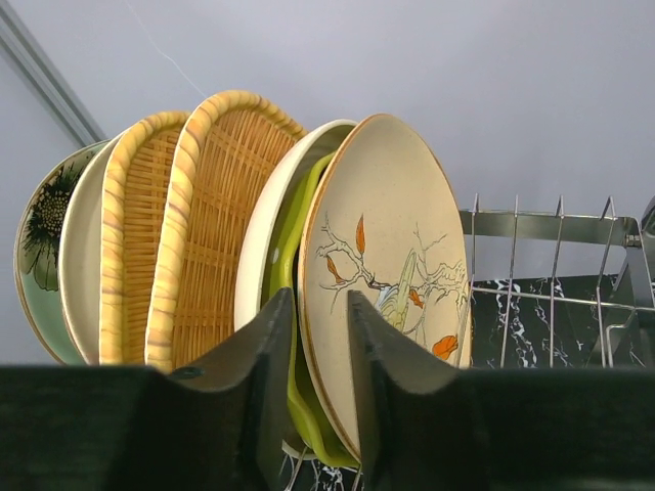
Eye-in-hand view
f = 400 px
How far does pixel (197, 308) lie from the point of view of this shot? Use millimetres. Leave out the unit. -> 196
What's the camera depth reading for pixel (46, 97)? Use millimetres. Leave out the unit. -> 515
Pixel (97, 67) — depth? Use millimetres. Leave out the unit. -> 501
How far does pixel (262, 209) lie from the point of view of this shot? Use millimetres. Leave out the unit. -> 174
If I'm looking through this camera, how far away is pixel (118, 206)? Use millimetres. Leave out the unit. -> 207
From this vantage point, how far off is pixel (243, 309)? Use millimetres. Leave out the unit. -> 163
distance from camera to pixel (114, 199)? Use millimetres. Leave out the unit. -> 207
